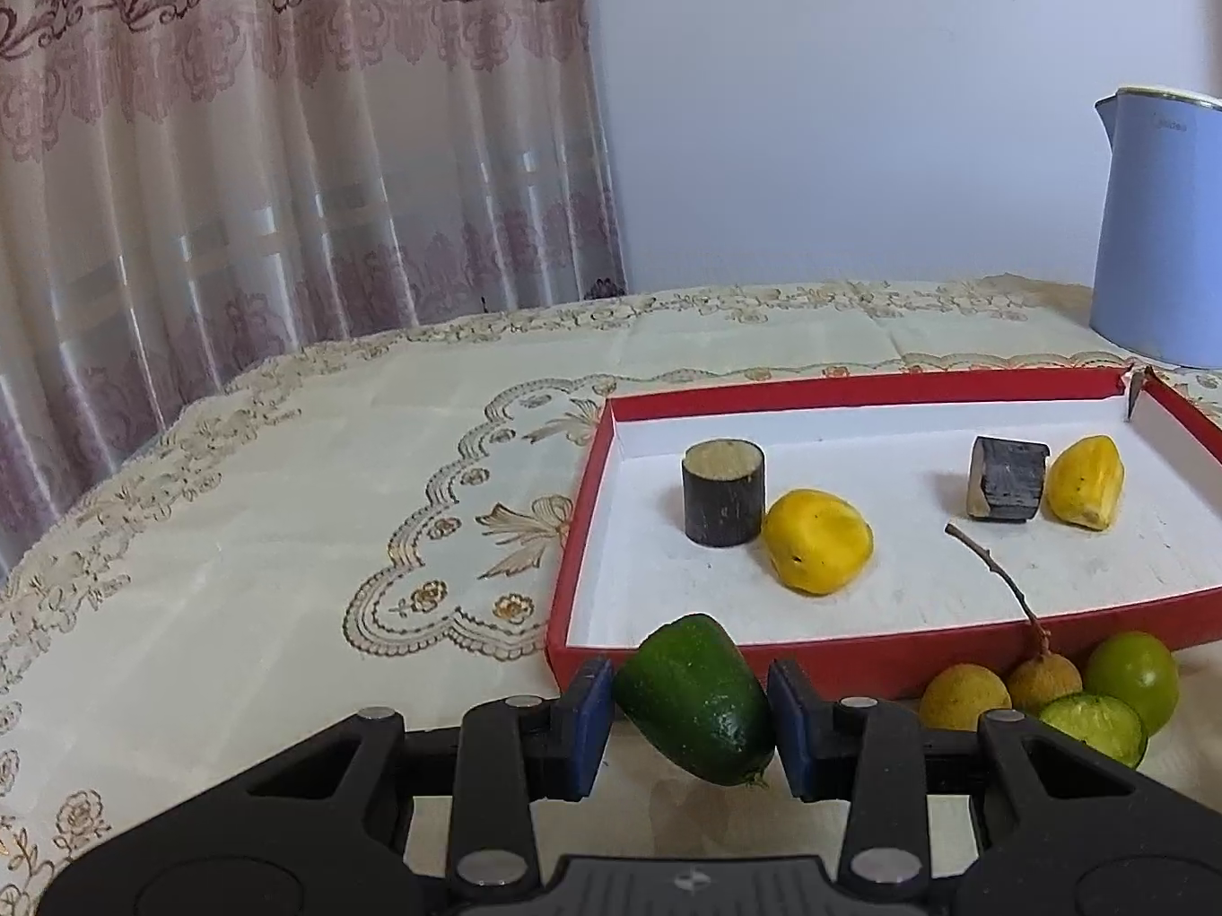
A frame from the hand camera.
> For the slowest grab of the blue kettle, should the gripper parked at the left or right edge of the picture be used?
Left
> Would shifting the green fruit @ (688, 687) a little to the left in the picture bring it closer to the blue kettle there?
No
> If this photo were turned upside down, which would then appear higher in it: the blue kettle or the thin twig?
The thin twig
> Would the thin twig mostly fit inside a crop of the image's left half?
No
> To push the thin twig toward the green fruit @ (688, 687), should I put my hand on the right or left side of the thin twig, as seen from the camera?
Right
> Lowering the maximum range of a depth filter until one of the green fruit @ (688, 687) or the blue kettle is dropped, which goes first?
The blue kettle
